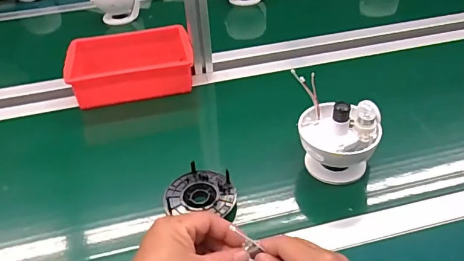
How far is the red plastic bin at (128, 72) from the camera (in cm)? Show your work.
Edge pixels: (62, 76), (194, 57)
True size ~ 27.9 cm
Apparent size = sqrt((194 - 62)**2 + (76 - 57)**2) = 133 px
Focal length ~ 410 px
Distance = focal length * true size / apparent size = 410 * 27.9 / 133 = 86.0 cm
